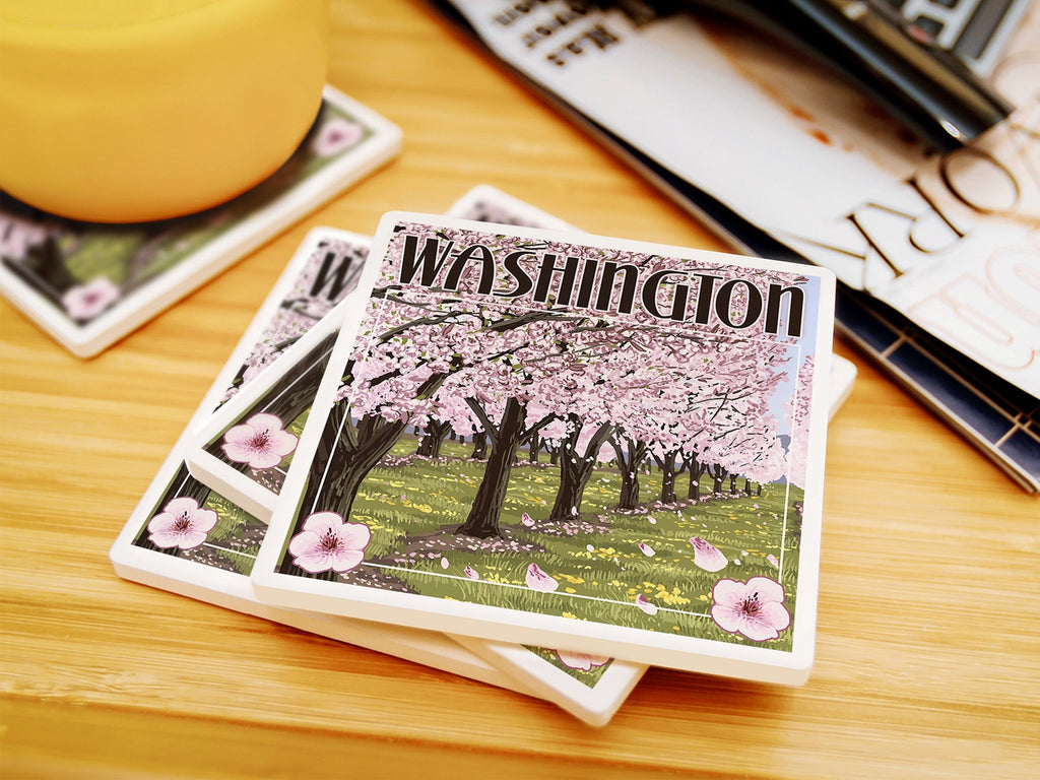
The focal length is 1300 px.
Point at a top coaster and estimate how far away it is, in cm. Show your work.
Pixel: (573, 450)
Endpoints: (303, 438), (819, 459)
Size in the image = √((819 − 303)² + (459 − 438)²) = 516 px
Physical size ≈ 10.1 cm
Depth = focal length × physical size ÷ size in the image = 1300 × 10.1 ÷ 516 = 25.4 cm
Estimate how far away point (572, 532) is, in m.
0.25
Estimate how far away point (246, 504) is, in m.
0.26
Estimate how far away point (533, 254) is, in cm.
28.4
